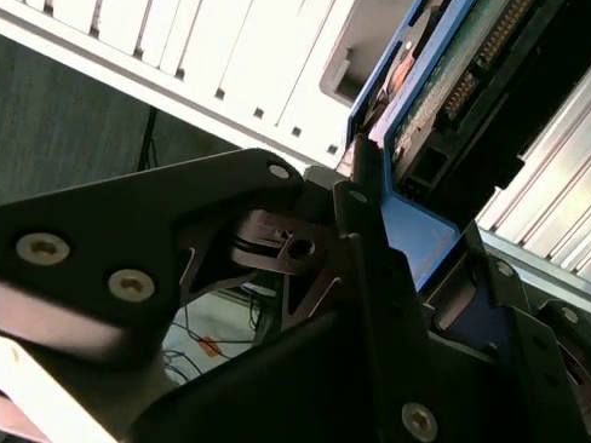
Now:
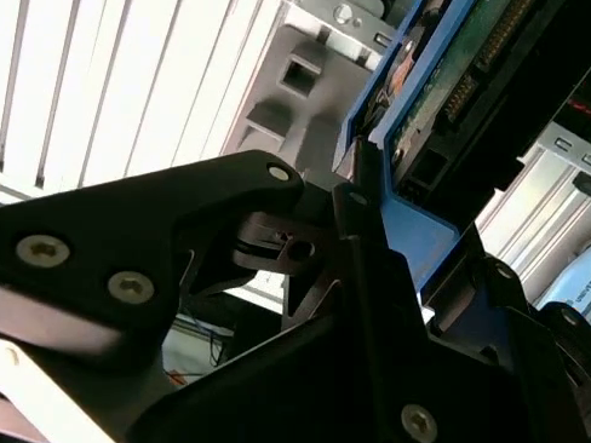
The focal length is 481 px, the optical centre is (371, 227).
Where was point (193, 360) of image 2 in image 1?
[229, 326]
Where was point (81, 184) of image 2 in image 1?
[185, 54]
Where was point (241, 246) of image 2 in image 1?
on the gripper
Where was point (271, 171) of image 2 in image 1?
on the gripper
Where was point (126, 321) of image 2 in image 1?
on the gripper
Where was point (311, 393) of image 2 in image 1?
on the gripper
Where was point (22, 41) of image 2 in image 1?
out of view
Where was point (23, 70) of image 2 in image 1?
out of view
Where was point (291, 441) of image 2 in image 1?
on the gripper
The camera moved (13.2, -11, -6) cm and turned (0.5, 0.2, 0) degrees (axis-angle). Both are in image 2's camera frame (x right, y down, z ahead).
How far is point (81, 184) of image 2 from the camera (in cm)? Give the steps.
Same point in image 1: (185, 54)
Lens distortion: small
Without the rotation = (185, 54) rotated by (-0.5, -0.2, 0) degrees = (184, 58)
Parallax in y = 58 - 184 = -126 px
Pixels from centre = 58 - 227 = -169 px
Depth = (focal length × move down - pixels from centre × move ahead) / parallax = (481 × (-11) - (-169) × (-6)) / (-126) = (-5291 - 1014) / (-126) = -6305 / (-126) = 50.0 cm
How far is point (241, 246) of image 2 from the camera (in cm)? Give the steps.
Same point in image 1: it moves with the camera, so can't triangulate
Estimated depth ≈ 10.5 cm
